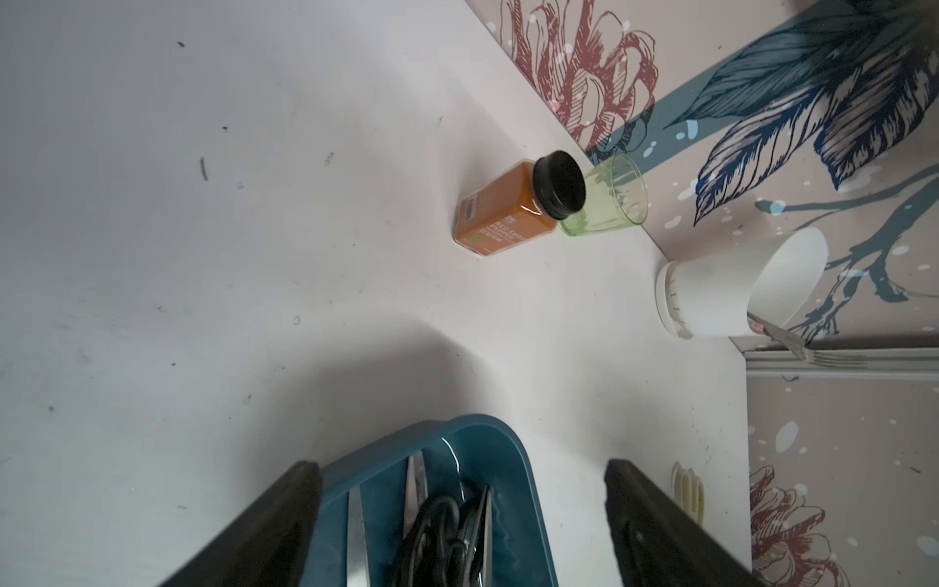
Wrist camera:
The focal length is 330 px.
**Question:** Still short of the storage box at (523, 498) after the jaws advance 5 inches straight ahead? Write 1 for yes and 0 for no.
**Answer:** 0

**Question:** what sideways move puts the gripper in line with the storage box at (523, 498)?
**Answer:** Should be 0.039 metres to the right.

